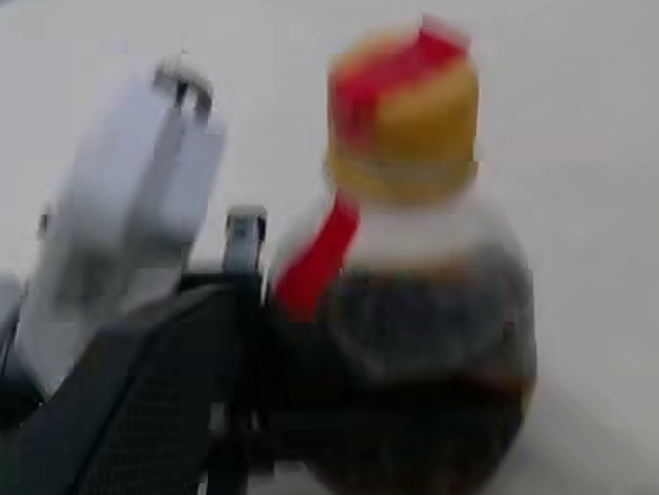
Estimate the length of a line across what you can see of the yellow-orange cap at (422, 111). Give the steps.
Real size ≈ 2.7 cm
Edges: (328, 110), (477, 113)
Size in the image = sqrt((477 - 328)^2 + (113 - 110)^2) = 149 px
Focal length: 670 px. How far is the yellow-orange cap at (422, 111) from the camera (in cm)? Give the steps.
Depth = focal length * real size / size in the image = 670 * 2.7 / 149 = 12.1 cm
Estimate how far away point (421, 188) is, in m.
0.123
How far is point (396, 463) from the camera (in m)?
0.176
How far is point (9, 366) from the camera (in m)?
0.168
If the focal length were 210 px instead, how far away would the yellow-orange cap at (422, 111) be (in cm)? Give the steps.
Depth = focal length * real size / size in the image = 210 * 2.7 / 149 = 3.8 cm
